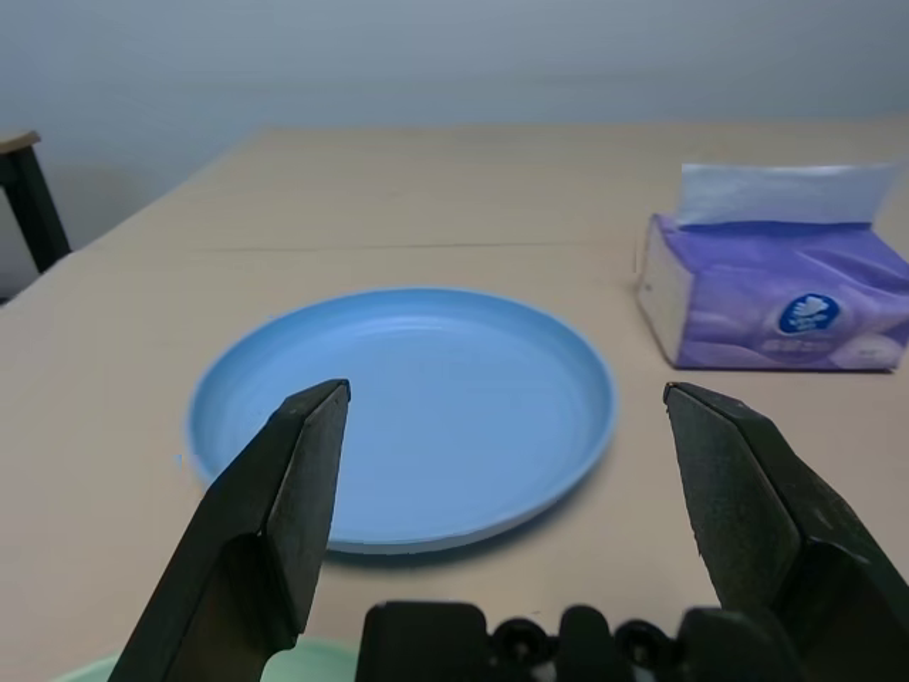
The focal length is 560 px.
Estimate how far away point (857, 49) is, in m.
1.215
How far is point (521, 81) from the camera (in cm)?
124.7
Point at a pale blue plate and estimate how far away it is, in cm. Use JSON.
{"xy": [406, 412], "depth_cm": 26.6}
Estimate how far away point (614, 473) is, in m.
0.235
